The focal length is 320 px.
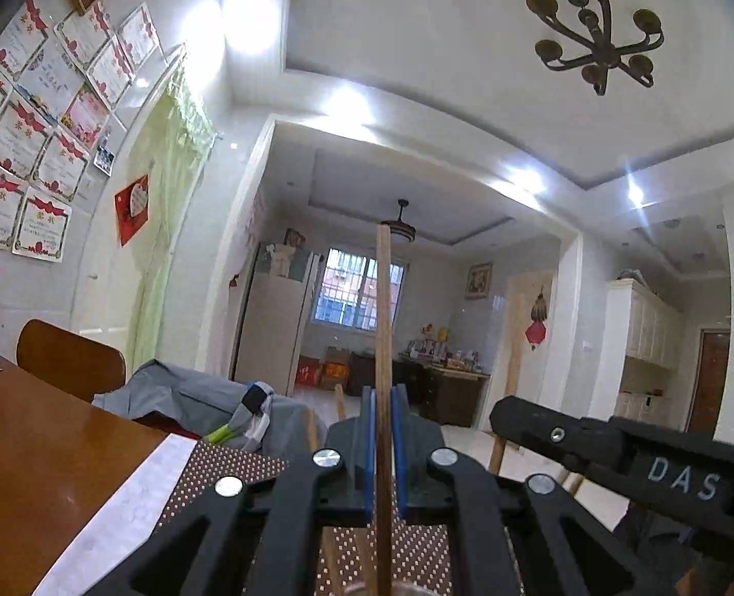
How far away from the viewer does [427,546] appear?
0.975ft

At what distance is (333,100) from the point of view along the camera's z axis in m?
2.012

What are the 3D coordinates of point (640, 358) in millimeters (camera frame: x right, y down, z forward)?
(3031, 620, 2474)

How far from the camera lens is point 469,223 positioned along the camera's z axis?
4076mm

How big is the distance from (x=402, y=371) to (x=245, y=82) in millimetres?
4195

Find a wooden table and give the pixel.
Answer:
[45,461]

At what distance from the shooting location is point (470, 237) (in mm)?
4453

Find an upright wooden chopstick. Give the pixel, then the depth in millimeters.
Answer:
(384, 307), 145 millimeters

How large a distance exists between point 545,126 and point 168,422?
259.4 cm

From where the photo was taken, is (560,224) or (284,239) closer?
(560,224)

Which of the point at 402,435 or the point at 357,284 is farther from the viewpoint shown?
the point at 357,284

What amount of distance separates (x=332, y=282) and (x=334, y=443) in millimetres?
4920

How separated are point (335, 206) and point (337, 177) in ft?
2.897

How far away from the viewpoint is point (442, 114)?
1.976 meters

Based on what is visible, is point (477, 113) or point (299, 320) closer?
point (477, 113)

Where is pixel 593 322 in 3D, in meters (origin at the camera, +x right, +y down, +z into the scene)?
(2.402, 0.231, 2.717)

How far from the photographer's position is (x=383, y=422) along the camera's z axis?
0.104 meters

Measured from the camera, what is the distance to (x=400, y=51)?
59.18 inches

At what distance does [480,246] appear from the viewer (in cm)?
448.4
